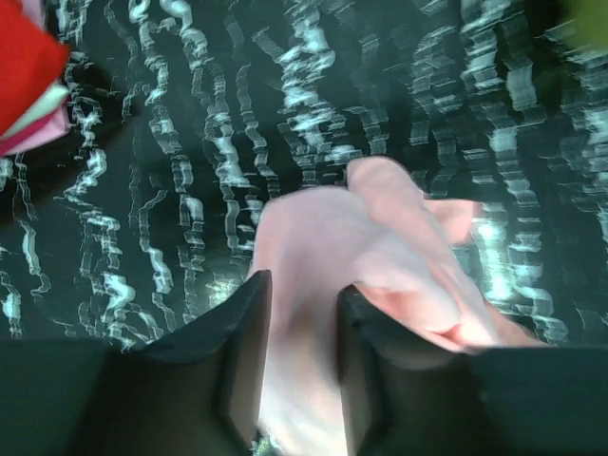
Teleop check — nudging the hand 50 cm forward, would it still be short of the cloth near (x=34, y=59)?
No.
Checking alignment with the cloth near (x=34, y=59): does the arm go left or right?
Left.
